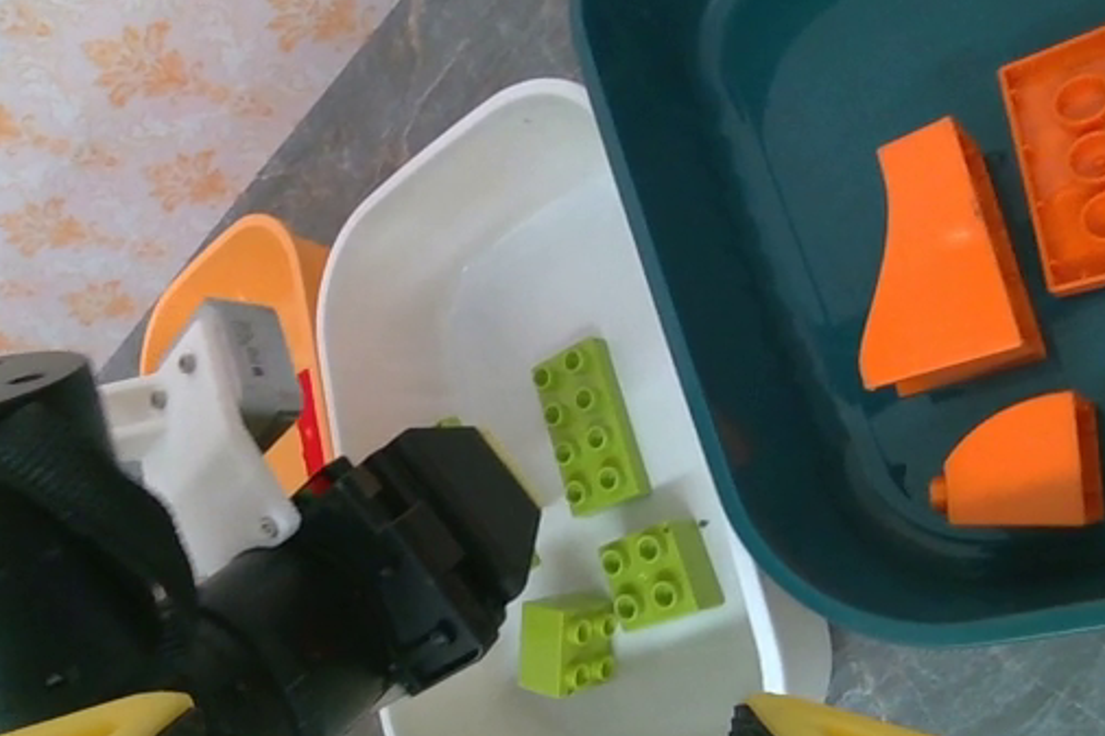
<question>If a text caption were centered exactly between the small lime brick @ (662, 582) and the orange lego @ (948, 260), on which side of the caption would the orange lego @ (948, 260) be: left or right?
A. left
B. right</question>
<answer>B</answer>
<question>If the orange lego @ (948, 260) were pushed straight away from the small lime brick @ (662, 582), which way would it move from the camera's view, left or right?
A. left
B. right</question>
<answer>B</answer>
